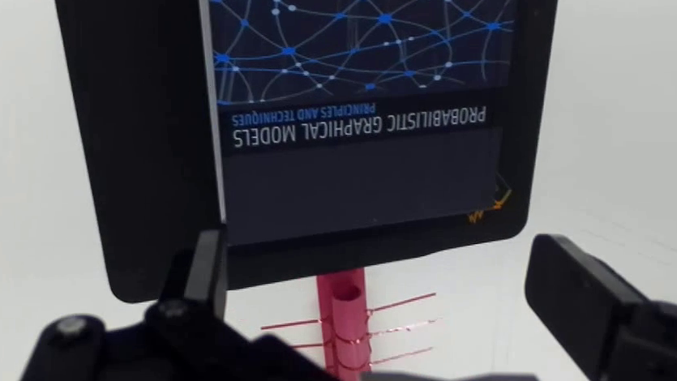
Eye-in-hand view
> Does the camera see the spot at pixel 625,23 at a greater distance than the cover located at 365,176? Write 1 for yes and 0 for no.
1
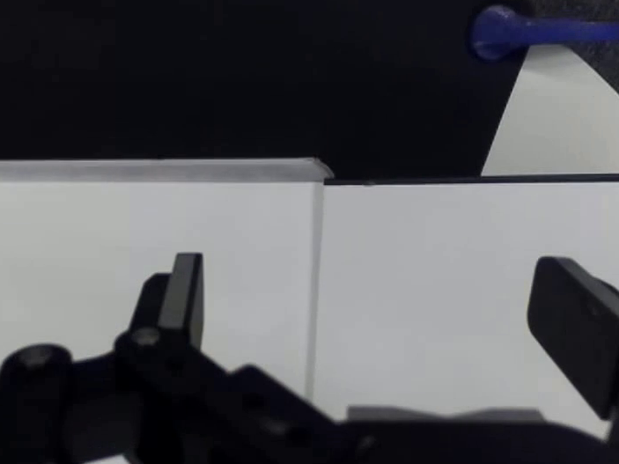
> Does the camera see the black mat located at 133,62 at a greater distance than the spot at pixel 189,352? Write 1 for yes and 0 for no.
1
